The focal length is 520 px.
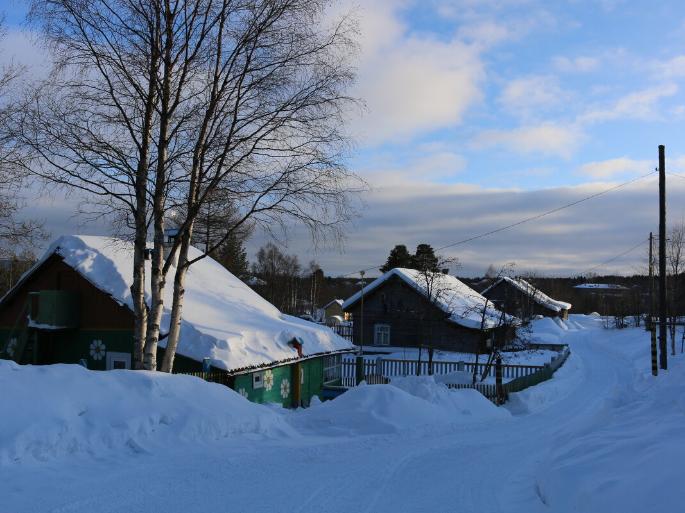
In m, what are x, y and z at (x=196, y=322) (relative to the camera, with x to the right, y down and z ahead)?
(-4.31, 1.96, 15.17)

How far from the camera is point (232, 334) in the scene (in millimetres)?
14920

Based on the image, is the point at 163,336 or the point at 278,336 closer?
the point at 163,336

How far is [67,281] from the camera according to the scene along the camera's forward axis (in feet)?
56.1

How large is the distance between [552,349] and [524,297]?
13.5 m

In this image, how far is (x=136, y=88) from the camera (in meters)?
10.9

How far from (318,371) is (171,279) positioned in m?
6.56

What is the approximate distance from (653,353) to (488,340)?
8752 millimetres

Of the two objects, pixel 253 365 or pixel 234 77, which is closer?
pixel 234 77

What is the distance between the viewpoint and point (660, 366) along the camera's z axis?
2094cm

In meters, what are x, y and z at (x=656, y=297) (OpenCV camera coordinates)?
(26.32, 3.42, 43.77)

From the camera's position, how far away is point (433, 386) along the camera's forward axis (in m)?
13.5

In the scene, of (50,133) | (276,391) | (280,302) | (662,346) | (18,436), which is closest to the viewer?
(18,436)

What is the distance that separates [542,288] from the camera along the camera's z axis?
67.0 metres

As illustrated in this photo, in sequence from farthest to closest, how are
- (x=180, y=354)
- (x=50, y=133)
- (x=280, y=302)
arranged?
(x=280, y=302) → (x=180, y=354) → (x=50, y=133)

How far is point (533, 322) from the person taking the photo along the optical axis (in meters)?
56.5

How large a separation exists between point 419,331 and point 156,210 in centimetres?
2369

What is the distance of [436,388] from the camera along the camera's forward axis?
13.4 metres

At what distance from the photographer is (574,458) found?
6.13 m

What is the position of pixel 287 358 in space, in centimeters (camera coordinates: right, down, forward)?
(-172, 318, 1606)

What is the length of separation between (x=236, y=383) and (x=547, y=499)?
1026 cm

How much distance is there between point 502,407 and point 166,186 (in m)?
10.8

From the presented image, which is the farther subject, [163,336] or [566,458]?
[163,336]
